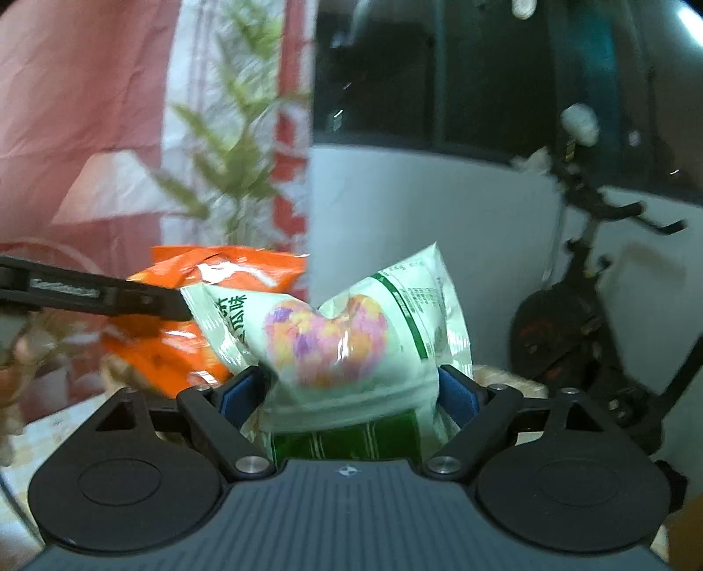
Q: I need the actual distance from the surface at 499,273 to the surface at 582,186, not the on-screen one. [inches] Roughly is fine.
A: about 21 in
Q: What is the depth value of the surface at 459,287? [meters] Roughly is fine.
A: about 1.29 m
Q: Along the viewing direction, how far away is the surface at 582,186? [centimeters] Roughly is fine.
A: about 87 cm
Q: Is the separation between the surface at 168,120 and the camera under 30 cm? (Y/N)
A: N
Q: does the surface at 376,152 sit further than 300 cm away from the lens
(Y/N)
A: N
